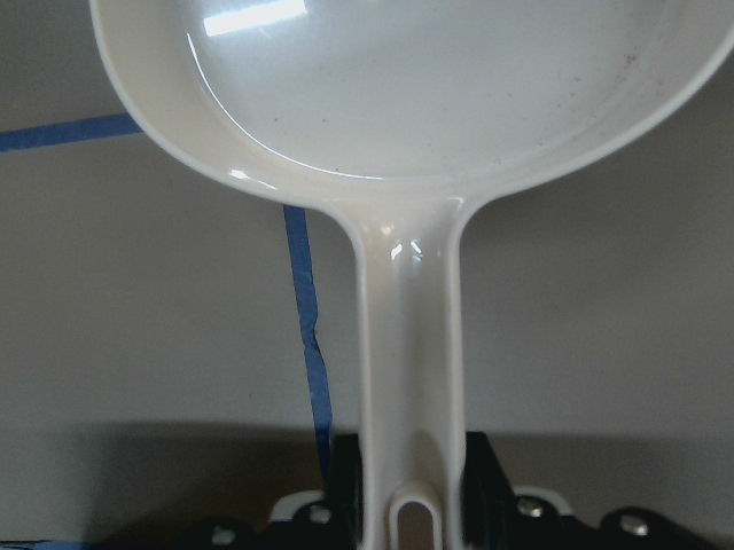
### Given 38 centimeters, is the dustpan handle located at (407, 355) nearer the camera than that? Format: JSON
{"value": true}

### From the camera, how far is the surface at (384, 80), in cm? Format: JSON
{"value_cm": 22.0}

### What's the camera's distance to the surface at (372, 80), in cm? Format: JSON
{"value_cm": 22.0}

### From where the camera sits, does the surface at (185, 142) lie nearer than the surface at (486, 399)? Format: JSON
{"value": true}

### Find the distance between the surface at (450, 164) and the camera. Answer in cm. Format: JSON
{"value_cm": 21.7}

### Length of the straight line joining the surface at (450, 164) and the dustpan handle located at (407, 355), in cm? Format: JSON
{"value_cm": 9.2}

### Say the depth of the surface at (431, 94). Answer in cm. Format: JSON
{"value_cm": 21.8}

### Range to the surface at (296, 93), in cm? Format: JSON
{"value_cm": 22.5}

